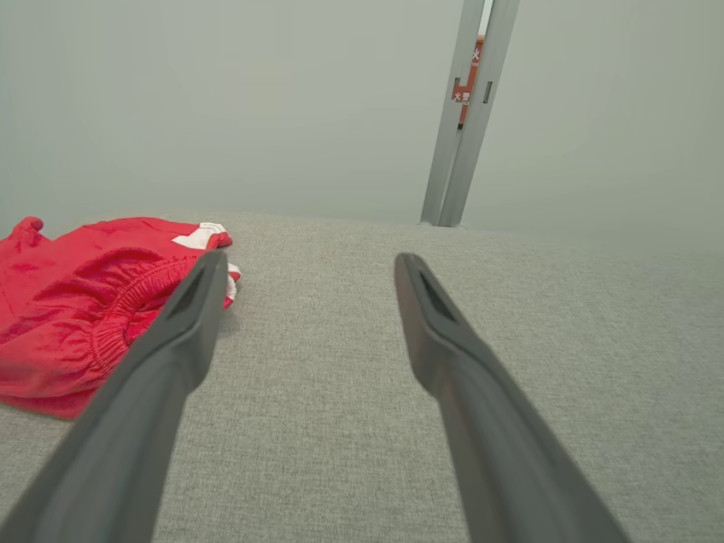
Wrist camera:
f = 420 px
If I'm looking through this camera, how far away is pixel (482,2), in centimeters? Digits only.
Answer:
63.6
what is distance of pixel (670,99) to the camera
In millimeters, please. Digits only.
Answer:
735
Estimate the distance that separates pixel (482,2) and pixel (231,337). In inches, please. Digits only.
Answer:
25.1
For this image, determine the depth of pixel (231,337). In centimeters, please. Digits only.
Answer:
28.8
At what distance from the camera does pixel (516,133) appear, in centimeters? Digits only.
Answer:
74.6
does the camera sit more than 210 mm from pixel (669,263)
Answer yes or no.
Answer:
yes
